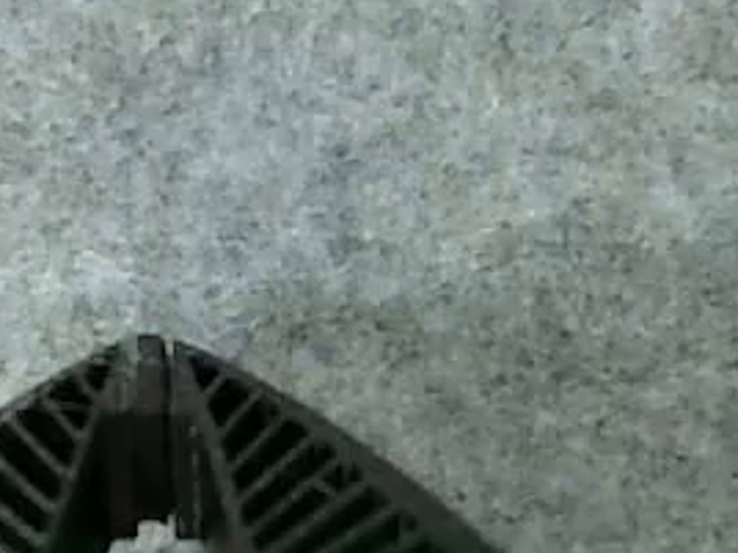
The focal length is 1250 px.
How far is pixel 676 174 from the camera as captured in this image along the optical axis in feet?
0.366

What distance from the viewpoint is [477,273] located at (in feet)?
0.370

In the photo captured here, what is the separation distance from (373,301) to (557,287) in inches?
0.63

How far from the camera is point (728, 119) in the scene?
0.111 m

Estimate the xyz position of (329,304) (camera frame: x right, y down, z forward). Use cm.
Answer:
(-0.4, 0.2, 11.3)

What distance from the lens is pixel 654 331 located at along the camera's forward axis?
112 mm

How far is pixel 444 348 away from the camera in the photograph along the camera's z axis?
0.113 m

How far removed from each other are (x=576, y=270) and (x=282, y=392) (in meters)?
0.028

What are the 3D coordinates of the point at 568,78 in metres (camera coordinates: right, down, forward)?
(0.017, -0.017, 0.112)

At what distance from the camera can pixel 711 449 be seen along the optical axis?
112mm

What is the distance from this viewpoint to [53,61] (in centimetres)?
11.4

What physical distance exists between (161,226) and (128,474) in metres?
0.023

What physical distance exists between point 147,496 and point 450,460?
27mm

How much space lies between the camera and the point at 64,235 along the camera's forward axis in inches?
4.50

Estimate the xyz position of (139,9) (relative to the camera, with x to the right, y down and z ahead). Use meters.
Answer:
(-0.021, -0.025, 0.113)

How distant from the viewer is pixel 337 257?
0.113m

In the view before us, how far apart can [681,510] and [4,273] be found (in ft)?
0.207
